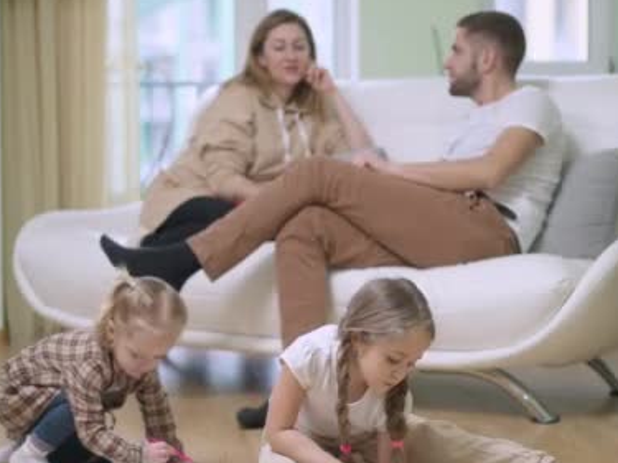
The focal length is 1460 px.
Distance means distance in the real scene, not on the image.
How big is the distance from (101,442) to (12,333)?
95.7 inches

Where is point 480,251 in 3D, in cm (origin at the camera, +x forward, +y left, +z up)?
(354, -42, -5)

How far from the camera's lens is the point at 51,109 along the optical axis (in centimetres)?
503

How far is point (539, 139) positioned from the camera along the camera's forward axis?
3.63 meters

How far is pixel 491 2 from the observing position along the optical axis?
17.9 feet

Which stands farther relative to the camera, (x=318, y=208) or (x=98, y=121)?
(x=98, y=121)

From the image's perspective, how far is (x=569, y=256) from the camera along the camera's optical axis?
3.60m

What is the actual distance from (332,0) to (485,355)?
2.45 metres

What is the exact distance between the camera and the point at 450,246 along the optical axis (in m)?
3.52

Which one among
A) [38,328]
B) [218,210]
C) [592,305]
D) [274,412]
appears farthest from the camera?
[38,328]

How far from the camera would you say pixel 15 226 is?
511 cm

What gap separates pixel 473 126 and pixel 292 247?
0.64 meters

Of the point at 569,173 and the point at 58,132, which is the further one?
the point at 58,132

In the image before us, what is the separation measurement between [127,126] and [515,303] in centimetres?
216

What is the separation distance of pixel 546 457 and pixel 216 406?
1282 mm

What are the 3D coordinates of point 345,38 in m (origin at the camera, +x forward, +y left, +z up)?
(5.49, -0.14, 0.72)

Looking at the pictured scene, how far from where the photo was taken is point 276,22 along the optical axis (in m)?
4.10

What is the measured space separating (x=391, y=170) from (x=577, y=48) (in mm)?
2157

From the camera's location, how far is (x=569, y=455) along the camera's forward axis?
304 centimetres

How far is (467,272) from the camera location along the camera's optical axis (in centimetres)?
344

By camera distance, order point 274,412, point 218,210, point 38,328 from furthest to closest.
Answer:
point 38,328 > point 218,210 > point 274,412

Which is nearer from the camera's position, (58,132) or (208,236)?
(208,236)

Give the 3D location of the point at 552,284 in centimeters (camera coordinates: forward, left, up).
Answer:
(330, -55, -12)
